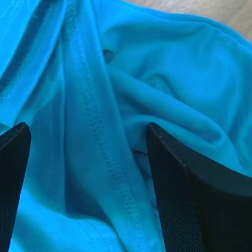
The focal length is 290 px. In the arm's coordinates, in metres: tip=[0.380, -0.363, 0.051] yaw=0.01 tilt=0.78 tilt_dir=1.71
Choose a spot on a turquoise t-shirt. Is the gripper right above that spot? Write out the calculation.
Turquoise t-shirt: pixel (186, 82)
Spot straight below the gripper: (86, 129)
Gap right in the image ≈ 0.053 m
Gap up in the image ≈ 0.023 m
Image right, in the arm's axes = (cos(yaw), sin(yaw)) = (cos(0.01), sin(0.01)) = (1.000, 0.010)
Image up, in the arm's axes = (-sin(yaw), cos(yaw)) = (-0.010, 1.000)
Move = gap right × image right + gap up × image up = 0.053 × (1.000, 0.010) + 0.023 × (-0.010, 1.000) = (0.053, 0.024) m
Target = tip + move = (0.380, -0.363) + (0.053, 0.024) = (0.433, -0.339) m
Length of the move = √(0.053² + 0.024²) = 0.058 m
Lined up (within 0.02 m)? 0.058 ≥ 0.02, so no
